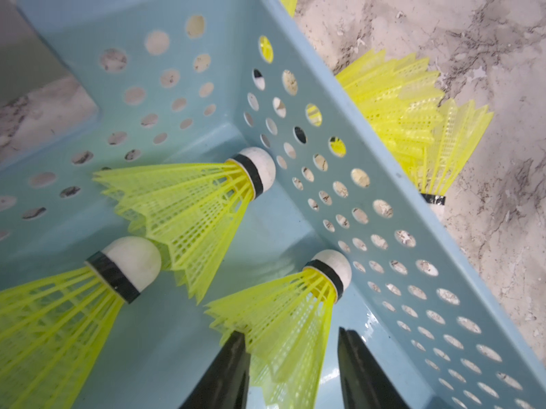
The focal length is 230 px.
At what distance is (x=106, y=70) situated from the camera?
7.6 cm

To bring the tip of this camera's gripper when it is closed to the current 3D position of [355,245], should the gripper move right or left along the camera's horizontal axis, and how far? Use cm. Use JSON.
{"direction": "right", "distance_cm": 3.6}

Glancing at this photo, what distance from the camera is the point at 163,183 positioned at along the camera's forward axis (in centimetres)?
10.4

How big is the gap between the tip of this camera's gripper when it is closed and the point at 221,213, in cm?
5.8

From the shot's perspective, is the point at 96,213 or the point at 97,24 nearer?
the point at 97,24

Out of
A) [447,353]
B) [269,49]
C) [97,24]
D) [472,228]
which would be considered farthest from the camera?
[472,228]

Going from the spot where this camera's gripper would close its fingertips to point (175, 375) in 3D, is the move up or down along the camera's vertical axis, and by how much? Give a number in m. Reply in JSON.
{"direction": "down", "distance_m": 0.031}

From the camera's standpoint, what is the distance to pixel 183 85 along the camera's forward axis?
99 mm

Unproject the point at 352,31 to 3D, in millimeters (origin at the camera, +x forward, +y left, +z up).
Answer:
(193, -69, 138)

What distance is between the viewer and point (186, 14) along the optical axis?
7.6cm

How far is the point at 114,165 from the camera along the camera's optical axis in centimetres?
11.0

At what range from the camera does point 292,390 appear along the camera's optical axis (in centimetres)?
9.3

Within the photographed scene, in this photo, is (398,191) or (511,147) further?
(511,147)

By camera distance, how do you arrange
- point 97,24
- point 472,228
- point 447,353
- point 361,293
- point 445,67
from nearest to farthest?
point 97,24, point 447,353, point 361,293, point 472,228, point 445,67

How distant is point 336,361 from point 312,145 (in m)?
0.12

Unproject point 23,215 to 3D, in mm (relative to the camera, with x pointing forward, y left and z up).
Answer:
(101, 99, -4)

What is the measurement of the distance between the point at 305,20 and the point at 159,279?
203mm

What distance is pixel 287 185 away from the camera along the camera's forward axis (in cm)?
14.2

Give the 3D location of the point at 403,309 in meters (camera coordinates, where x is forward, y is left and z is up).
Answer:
(0.122, -0.073, -0.055)

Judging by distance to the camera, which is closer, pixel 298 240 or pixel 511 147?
pixel 298 240

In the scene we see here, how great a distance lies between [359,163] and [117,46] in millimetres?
84

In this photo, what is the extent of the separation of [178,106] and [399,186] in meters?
0.10

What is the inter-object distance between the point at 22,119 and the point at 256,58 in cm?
12.9

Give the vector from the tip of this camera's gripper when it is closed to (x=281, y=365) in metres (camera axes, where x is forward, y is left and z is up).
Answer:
(0.000, 0.005, -0.011)

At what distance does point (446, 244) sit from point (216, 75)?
0.11 m

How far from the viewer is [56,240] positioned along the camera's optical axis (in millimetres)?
121

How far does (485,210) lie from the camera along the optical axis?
192mm
